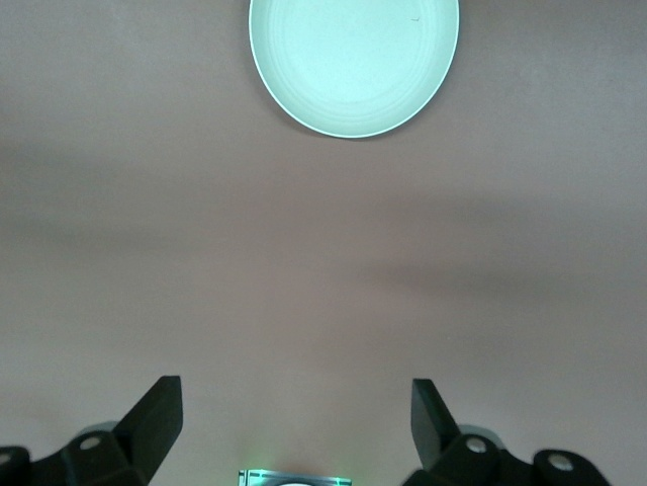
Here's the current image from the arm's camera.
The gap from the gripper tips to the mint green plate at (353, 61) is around 39.3 cm.
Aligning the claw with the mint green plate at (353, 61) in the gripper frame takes 4.5 cm to the right and 23.5 cm up.
